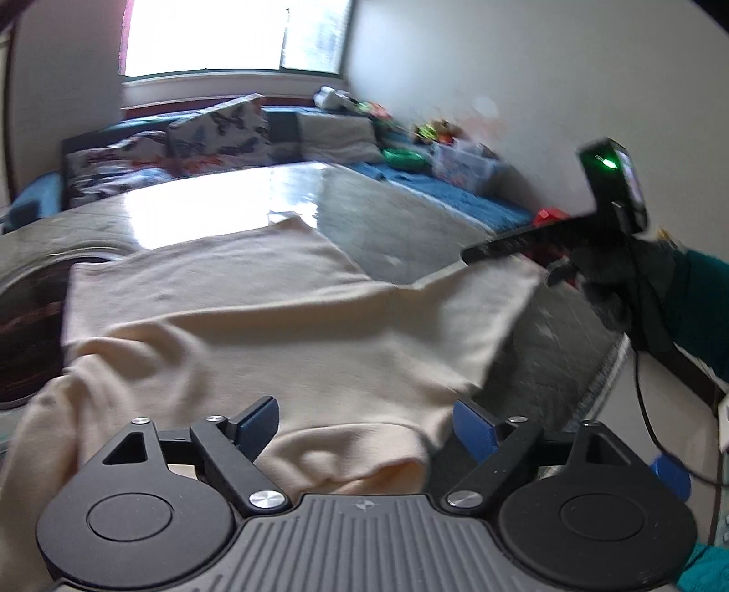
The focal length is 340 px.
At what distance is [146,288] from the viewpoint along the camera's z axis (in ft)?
0.865

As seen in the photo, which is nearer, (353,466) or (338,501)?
(338,501)

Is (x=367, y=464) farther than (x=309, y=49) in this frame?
No

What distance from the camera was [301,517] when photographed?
55 mm

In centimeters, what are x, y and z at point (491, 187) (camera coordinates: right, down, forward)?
(78.1, -83.6, 192.0)

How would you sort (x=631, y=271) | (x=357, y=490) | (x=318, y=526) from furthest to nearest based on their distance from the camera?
(x=631, y=271) > (x=357, y=490) > (x=318, y=526)

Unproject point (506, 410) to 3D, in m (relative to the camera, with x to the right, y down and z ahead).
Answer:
(0.099, 0.065, 0.222)

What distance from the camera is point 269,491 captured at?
6.4 cm

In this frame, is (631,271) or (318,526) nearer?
(318,526)

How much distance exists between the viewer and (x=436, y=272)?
37.1cm

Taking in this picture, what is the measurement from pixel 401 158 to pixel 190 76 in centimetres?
179.5

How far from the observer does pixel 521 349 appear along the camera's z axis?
281 millimetres

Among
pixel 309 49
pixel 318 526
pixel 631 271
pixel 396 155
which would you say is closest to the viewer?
pixel 318 526

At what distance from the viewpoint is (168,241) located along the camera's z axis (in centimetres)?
34.6

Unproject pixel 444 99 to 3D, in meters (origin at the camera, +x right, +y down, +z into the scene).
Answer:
(0.562, -1.624, 2.064)

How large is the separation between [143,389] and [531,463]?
0.213 metres

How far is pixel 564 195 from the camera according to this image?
169.2cm

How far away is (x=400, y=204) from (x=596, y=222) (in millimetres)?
376

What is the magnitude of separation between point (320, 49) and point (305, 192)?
3.032 m

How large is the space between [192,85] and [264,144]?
1.029 meters

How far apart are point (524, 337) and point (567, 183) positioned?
1.901 m

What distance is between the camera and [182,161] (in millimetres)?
1550

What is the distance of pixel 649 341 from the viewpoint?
216mm
